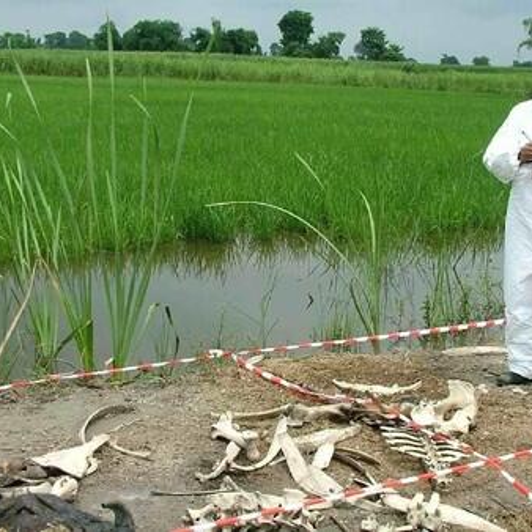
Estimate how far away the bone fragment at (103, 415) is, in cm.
360.2
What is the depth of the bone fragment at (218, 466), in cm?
309.2
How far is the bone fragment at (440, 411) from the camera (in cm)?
358.8
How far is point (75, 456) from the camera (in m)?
3.057
